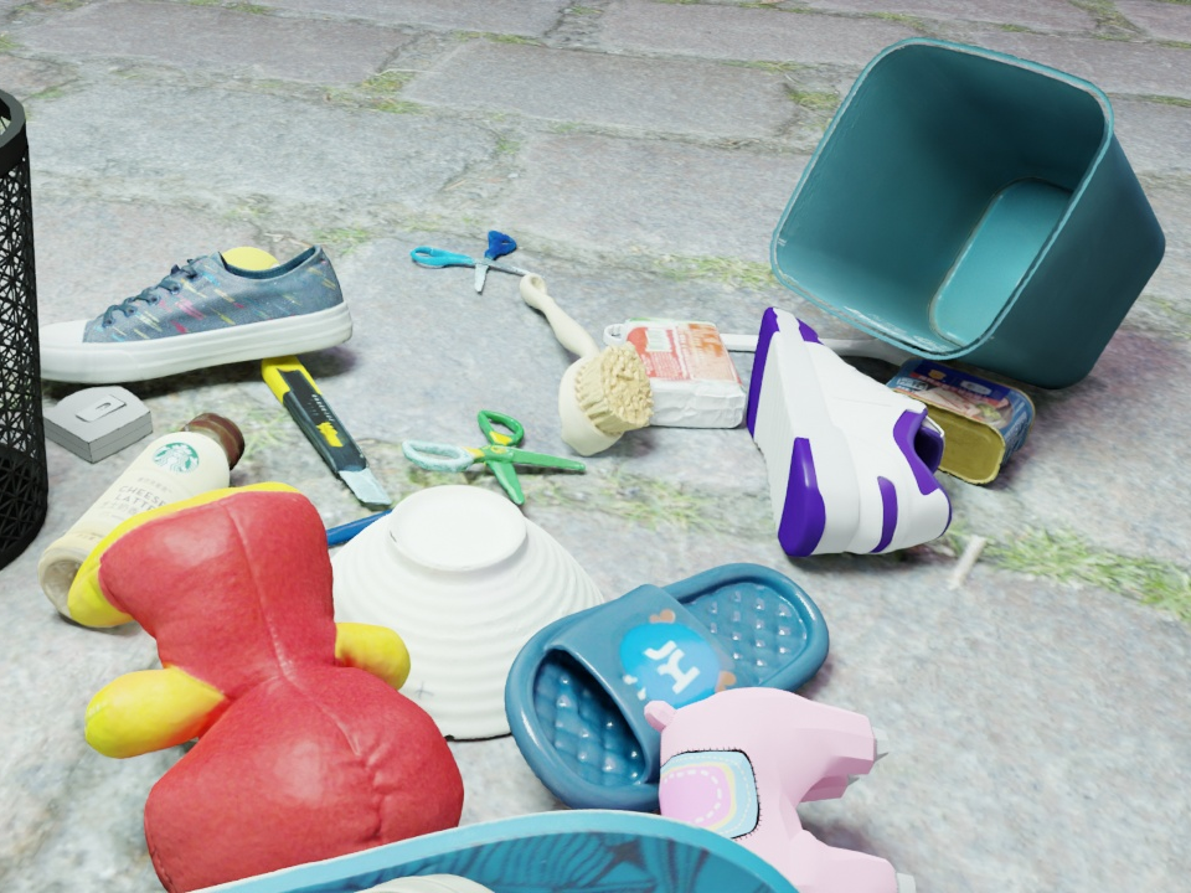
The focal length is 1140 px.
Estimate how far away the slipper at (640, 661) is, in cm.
57.3
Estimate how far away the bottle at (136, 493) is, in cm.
67.2
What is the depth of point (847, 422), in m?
0.719
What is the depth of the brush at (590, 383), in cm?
87.4
